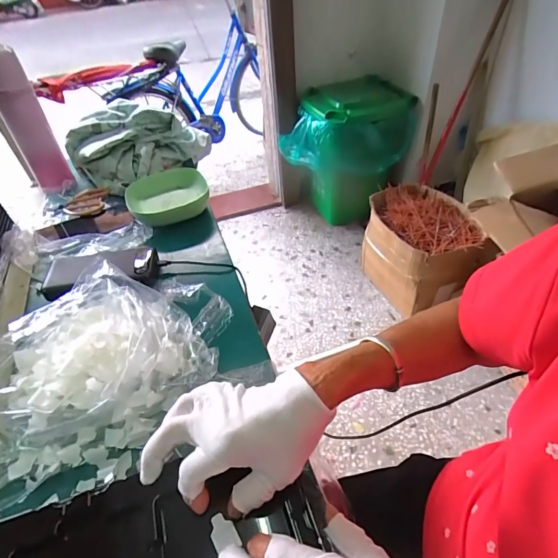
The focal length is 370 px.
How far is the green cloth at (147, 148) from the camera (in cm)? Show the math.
Edge pixels: (75, 169), (184, 122)
Physical span ≈ 24.5 cm
Apparent span = sqrt((184 - 75)^2 + (169 - 122)^2) = 119 px
Depth = focal length * physical span / apparent span = 370 * 24.5 / 119 = 76.2 cm
